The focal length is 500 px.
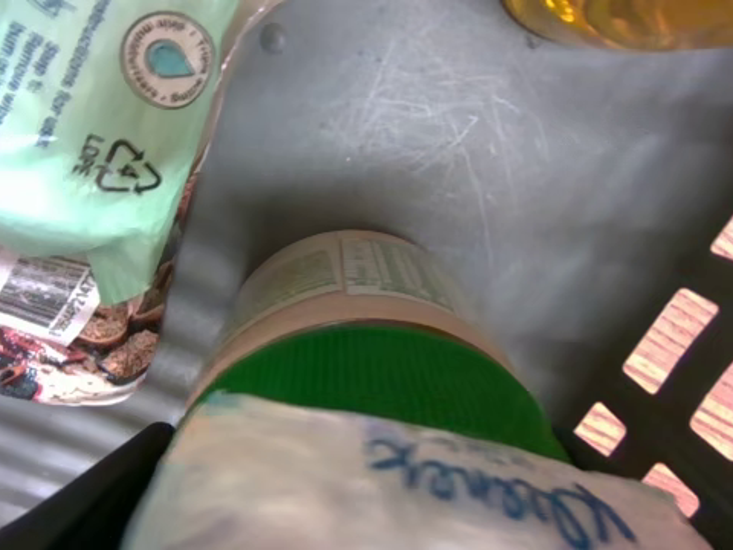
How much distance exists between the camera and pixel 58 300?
0.103m

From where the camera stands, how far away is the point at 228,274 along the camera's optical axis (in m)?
0.135

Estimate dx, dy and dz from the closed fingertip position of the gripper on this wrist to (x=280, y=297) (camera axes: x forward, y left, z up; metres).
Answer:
(0.001, 0.014, 0.030)

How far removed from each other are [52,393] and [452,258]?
0.370 ft

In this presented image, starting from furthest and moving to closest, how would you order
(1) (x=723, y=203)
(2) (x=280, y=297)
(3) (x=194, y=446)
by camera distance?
(1) (x=723, y=203)
(2) (x=280, y=297)
(3) (x=194, y=446)

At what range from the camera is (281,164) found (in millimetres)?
127

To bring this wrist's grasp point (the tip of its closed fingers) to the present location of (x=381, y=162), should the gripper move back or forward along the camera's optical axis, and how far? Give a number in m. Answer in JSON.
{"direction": "forward", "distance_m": 0.034}

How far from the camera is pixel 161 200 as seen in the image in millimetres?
80

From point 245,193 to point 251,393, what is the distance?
0.073 meters

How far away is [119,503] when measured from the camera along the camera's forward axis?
0.204 feet

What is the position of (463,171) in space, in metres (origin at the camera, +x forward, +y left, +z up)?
(0.132, -0.026, 0.027)

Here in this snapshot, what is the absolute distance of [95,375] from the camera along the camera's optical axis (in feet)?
0.415

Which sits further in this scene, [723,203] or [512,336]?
[512,336]

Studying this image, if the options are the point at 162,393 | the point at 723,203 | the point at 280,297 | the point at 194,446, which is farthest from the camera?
the point at 162,393

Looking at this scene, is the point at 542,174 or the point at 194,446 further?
the point at 542,174

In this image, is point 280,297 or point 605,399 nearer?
point 280,297

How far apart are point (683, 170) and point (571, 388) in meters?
0.067

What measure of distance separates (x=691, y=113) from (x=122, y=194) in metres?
0.137

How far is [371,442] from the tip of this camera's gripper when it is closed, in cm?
4.0

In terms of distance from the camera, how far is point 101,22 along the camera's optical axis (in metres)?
0.064

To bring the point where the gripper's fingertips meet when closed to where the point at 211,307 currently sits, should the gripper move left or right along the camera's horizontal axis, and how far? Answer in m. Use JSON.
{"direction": "left", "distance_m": 0.041}

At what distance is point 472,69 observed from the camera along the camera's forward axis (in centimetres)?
12.3

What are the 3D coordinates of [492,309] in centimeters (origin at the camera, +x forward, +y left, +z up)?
(14.6, -3.7, -1.0)

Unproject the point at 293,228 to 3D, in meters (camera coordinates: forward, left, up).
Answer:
(0.133, 0.019, 0.012)

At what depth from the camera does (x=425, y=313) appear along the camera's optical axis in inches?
3.37

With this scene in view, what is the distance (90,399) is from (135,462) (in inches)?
3.12

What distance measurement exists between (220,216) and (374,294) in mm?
60
